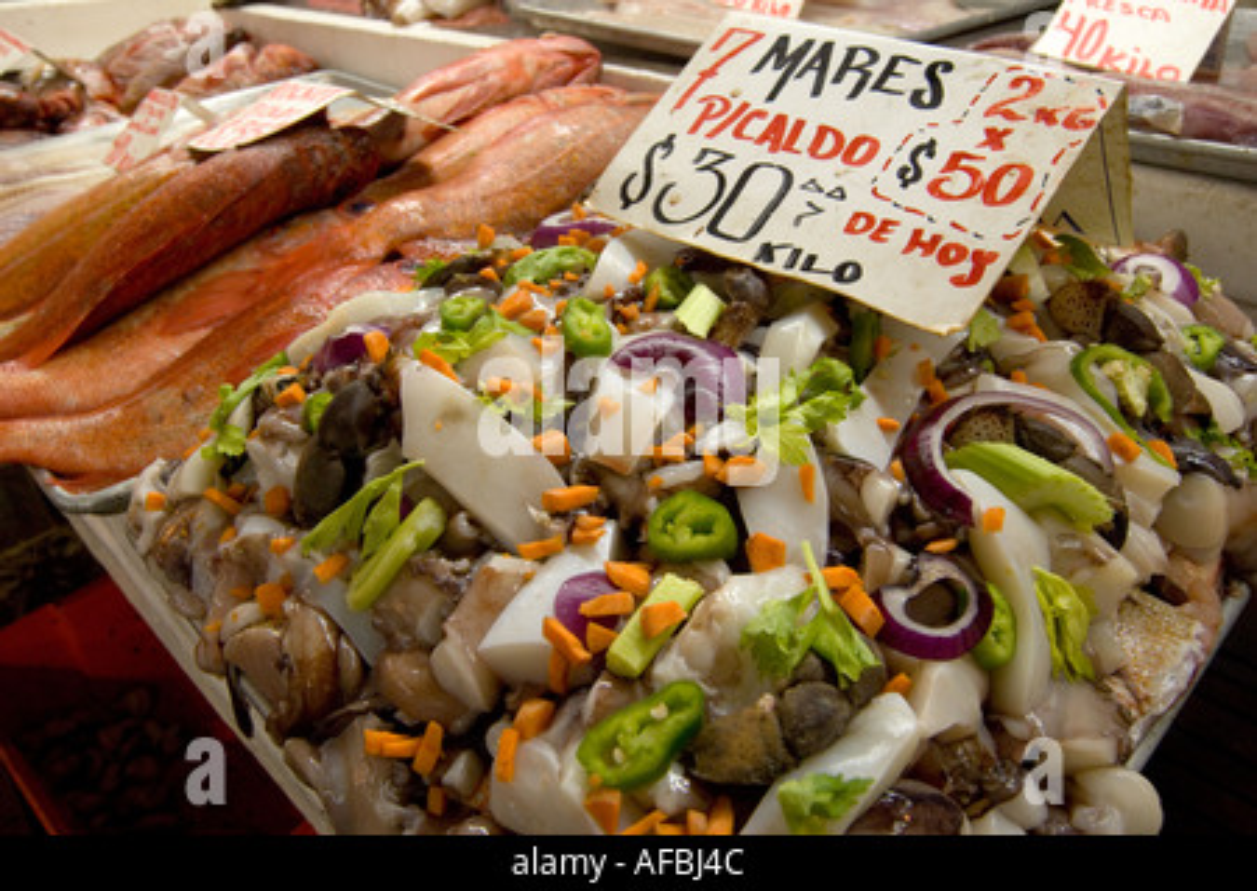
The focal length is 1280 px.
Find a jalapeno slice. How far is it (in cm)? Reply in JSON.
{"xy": [643, 735], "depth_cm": 37.7}
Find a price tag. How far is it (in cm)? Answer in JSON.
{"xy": [864, 160], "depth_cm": 49.2}
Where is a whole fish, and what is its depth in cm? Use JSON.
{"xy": [509, 177], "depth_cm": 78.4}
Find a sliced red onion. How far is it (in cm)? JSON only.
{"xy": [951, 414], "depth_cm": 45.9}
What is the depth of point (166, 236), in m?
0.732
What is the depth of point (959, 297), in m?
0.453
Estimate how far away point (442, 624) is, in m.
0.424
